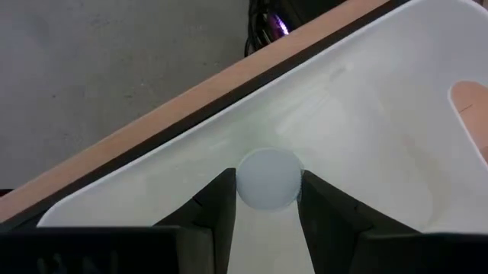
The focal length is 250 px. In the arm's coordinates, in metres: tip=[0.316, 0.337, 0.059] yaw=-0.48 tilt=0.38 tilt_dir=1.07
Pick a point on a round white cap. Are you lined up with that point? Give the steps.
Round white cap: at (266, 177)
Spot straight below the gripper: (269, 182)
Error right in the picture ≈ -0.002 m
Error up in the picture ≈ 0.004 m
Picture right, in the arm's axes = (cos(yaw), sin(yaw)) = (cos(-0.48), sin(-0.48)) = (0.887, -0.462)
Picture up, in the arm's axes = (-sin(yaw), cos(yaw)) = (0.462, 0.887)
Move = error right × picture right + error up × picture up = -0.002 × (0.887, -0.462) + 0.004 × (0.462, 0.887) = (0.000, 0.004) m
New position = tip + move = (0.316, 0.337) + (0.000, 0.004) = (0.316, 0.341) m
Distance to move = √(0.000² + 0.004²) = 0.004 m
Lined up (within 0.02 m)? 0.004 < 0.02, so yes
